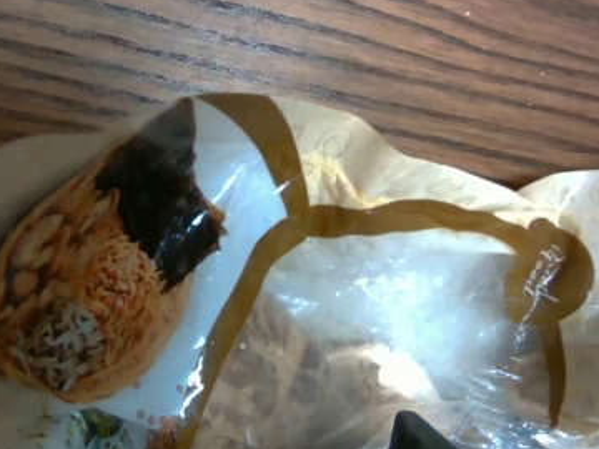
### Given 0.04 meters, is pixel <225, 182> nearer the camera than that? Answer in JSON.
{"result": false}

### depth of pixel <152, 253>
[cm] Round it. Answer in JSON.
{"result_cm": 8}

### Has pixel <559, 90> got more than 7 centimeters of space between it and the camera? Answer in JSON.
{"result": true}

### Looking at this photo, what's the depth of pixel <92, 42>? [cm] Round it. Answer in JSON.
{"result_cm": 9}

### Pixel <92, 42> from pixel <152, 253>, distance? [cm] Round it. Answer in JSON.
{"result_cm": 4}

